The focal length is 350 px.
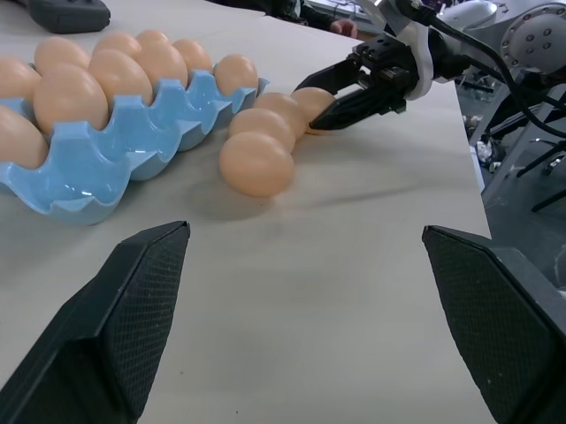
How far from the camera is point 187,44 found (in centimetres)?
29.1

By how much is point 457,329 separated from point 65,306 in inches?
3.31

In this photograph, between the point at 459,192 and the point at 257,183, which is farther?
the point at 459,192

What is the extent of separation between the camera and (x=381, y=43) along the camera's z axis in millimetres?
293

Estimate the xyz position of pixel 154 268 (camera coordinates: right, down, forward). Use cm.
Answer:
(-2.8, 1.2, 7.5)

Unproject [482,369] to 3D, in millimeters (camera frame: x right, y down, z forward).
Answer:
(42, 33, 73)

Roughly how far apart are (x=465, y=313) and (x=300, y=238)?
135 millimetres

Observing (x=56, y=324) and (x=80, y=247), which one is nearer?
(x=56, y=324)

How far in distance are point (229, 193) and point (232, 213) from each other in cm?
2.0

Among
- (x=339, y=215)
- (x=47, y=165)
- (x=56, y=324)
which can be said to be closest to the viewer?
(x=56, y=324)

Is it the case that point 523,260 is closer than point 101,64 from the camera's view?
Yes

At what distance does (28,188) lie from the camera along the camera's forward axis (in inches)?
6.42

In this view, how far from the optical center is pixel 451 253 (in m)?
0.09

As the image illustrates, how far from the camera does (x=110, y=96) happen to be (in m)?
0.22

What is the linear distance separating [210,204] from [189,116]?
6.5 centimetres

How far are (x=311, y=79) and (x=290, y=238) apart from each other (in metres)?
0.18

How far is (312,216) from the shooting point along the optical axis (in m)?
0.23

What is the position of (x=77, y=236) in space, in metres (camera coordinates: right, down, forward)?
(-0.112, 0.012, 0.189)

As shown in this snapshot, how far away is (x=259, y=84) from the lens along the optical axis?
0.29m

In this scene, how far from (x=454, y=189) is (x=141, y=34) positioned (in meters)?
0.30

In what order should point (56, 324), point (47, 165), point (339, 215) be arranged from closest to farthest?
1. point (56, 324)
2. point (47, 165)
3. point (339, 215)

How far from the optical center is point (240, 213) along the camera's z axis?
220 mm

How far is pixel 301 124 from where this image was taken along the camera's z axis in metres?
0.27
